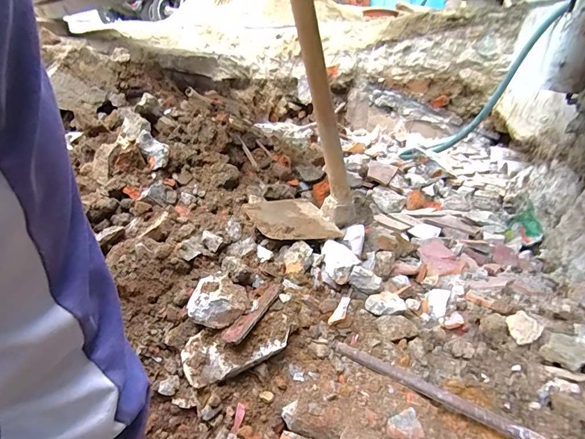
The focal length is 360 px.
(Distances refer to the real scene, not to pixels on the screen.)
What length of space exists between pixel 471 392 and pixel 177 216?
544 mm

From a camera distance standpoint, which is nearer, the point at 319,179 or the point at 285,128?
the point at 319,179

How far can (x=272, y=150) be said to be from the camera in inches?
41.13

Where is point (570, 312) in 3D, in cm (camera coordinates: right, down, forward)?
(42.2, 14.1, 54.1)

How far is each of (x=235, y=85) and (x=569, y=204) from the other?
1.24m

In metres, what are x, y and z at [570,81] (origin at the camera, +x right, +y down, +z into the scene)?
(0.508, -0.252, 0.652)

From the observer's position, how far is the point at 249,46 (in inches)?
66.90

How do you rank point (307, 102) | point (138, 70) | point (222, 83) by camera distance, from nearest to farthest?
point (138, 70) < point (222, 83) < point (307, 102)

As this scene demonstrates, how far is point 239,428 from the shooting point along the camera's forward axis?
459mm

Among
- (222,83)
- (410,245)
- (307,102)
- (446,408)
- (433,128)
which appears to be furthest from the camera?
(307,102)

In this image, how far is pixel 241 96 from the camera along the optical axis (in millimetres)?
1545

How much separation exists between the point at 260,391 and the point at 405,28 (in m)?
1.57

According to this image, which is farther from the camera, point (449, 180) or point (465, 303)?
point (449, 180)

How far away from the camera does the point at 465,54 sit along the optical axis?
148.1cm

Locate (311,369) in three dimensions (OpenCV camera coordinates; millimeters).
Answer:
(27, 208, 495)

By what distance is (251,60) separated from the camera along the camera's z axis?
1586 mm

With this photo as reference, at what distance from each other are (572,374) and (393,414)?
219 millimetres

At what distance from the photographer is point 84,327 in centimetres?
17.2

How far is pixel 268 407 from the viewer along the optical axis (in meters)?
0.48

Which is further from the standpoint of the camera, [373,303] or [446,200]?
[446,200]

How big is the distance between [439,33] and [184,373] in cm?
157.1

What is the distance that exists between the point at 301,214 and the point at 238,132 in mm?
375

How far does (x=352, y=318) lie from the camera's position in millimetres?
550
